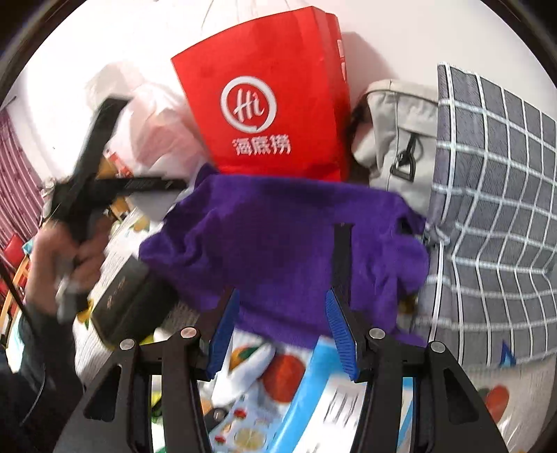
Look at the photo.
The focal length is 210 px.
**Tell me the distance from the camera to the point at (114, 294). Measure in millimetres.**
205

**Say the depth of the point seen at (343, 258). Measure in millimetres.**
245

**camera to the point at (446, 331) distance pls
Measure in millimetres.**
138

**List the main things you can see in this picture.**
Bags, checked cloth, black gripper fingers, a hand holding a black device

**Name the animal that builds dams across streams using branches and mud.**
Beaver

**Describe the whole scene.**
A purple fabric bag lies open in the middle, with a red bag and a pale grey bag behind it and a grey checked cloth on the right. On the left, a blurry hand holds a black device. Two black gripper fingers reach in from the bottom, above a blue and white item and other colourful things.

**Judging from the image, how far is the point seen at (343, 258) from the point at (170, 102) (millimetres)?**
516

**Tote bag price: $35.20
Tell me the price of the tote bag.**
$35.20

